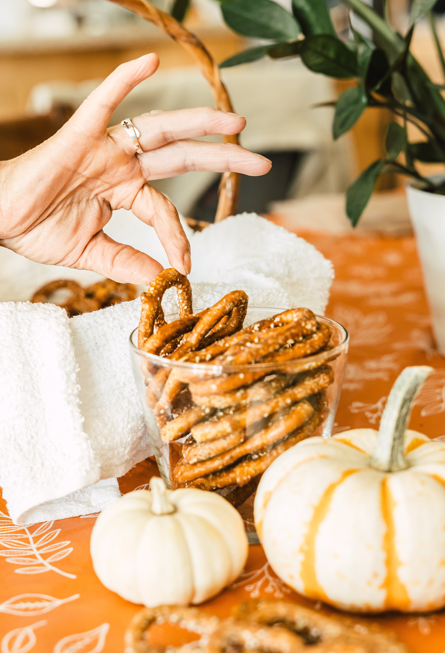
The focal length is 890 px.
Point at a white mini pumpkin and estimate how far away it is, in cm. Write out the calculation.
Location: (169, 546)
Edge pixels: (91, 550), (246, 541)
Apparent size = √((246 - 91)² + (550 - 541)²) = 155 px
Physical size ≈ 8.4 cm
Depth = focal length × physical size / apparent size = 890 × 8.4 / 155 = 48.2 cm
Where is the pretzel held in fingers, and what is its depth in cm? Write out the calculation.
Location: (156, 299)
Edge pixels: (137, 346), (181, 274)
Apparent size = √((181 - 137)² + (346 - 274)²) = 84 px
Physical size ≈ 5.5 cm
Depth = focal length × physical size / apparent size = 890 × 5.5 / 84 = 58.3 cm
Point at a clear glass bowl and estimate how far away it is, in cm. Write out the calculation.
Location: (249, 401)
Edge pixels: (147, 430), (341, 377)
Apparent size = √((341 - 147)² + (430 - 377)²) = 201 px
Physical size ≈ 12.2 cm
Depth = focal length × physical size / apparent size = 890 × 12.2 / 201 = 54.0 cm
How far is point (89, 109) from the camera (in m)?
0.629
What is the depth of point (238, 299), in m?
0.576
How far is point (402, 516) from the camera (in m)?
0.465
